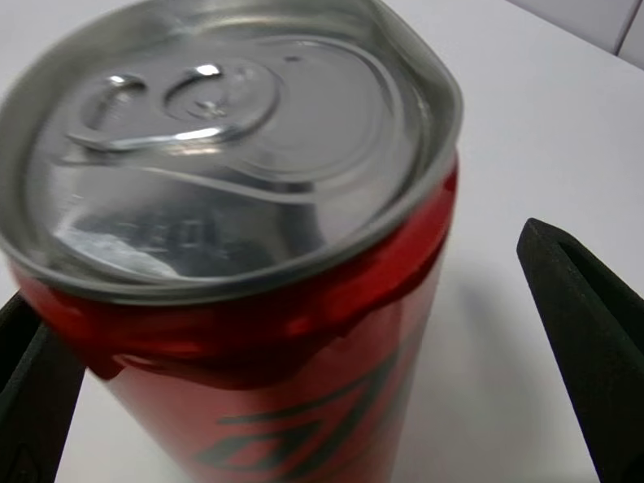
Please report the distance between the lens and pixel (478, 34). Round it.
36 centimetres or so.
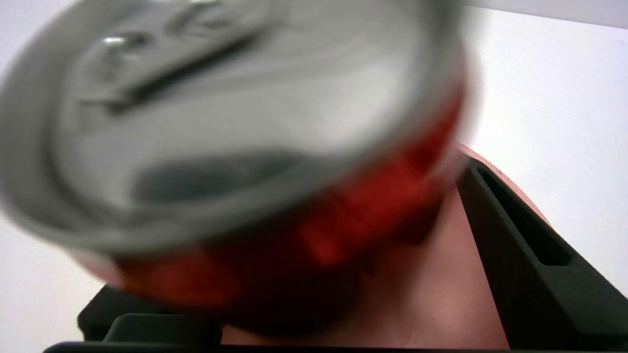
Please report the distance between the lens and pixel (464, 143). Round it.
22 centimetres or so.
